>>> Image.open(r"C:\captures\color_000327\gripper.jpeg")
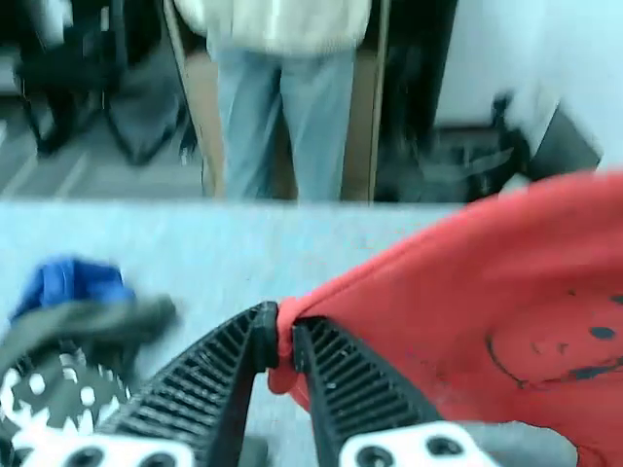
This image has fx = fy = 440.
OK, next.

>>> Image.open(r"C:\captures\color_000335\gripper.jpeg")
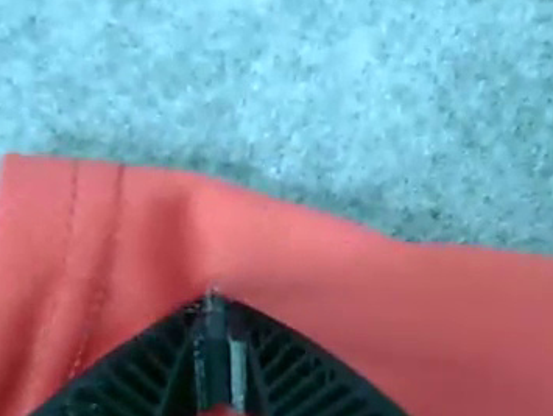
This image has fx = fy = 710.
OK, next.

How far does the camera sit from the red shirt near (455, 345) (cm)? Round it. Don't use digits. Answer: twelve centimetres
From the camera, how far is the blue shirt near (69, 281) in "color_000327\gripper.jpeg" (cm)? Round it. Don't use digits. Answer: forty-five centimetres
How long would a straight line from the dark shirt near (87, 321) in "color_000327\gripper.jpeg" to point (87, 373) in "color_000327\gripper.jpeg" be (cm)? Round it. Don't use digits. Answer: five centimetres
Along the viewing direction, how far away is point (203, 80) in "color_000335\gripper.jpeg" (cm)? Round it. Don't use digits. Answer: twelve centimetres
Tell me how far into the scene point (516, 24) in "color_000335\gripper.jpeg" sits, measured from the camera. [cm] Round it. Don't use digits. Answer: twelve centimetres
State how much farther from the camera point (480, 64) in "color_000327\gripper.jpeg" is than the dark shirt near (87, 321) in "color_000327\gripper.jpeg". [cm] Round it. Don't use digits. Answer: one hundred sixteen centimetres
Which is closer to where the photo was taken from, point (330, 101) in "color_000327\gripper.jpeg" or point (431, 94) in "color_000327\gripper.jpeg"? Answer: point (330, 101) in "color_000327\gripper.jpeg"
